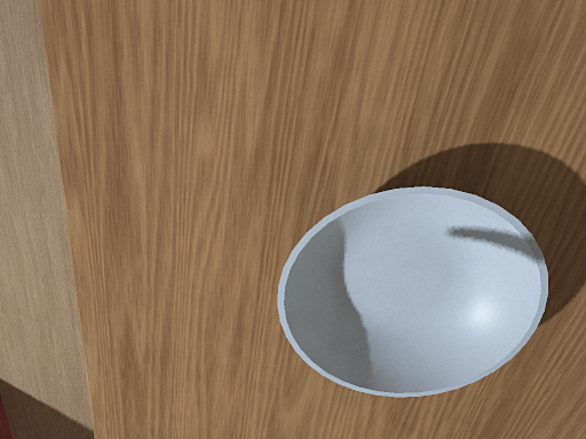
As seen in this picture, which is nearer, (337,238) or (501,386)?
(337,238)

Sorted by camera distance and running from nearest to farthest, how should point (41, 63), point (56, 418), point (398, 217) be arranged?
1. point (398, 217)
2. point (41, 63)
3. point (56, 418)

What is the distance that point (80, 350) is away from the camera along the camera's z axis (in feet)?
4.410

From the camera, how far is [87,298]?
0.232 meters

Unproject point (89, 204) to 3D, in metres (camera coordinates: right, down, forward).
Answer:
(-0.100, -0.008, 0.203)

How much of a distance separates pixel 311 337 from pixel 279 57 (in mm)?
131

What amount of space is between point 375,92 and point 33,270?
1.314 meters

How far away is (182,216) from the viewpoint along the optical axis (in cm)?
20.3

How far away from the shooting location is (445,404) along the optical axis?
251 millimetres

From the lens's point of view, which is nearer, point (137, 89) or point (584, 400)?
point (137, 89)

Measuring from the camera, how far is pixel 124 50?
0.552 ft

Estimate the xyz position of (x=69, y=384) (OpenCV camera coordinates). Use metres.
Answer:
(-0.771, 0.570, 1.427)

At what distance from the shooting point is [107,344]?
0.812 ft

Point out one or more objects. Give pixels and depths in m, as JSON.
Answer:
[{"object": "bowl", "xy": [412, 292], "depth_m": 0.209}]

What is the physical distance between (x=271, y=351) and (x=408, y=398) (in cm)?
8.8

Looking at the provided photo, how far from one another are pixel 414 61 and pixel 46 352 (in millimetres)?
1556

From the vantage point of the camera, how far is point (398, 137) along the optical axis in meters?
0.177

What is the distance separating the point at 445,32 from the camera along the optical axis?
157 millimetres
